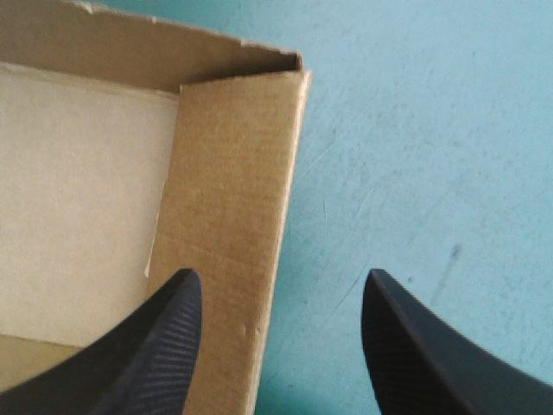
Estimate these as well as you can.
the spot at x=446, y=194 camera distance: 30cm.
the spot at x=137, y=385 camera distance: 7cm.
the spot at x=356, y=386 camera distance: 29cm.
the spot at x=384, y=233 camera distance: 30cm.
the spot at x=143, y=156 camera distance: 28cm.
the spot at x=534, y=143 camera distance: 31cm.
